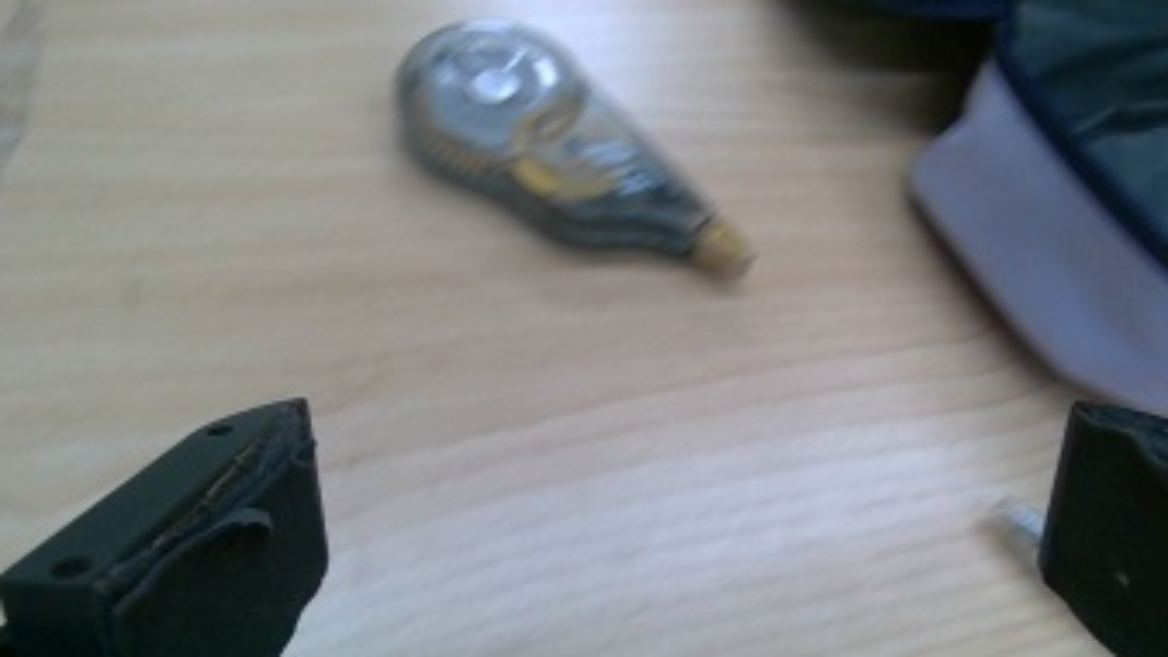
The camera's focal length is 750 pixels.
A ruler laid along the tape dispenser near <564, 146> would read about 10 cm.
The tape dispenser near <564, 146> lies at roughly 18 cm from the camera.
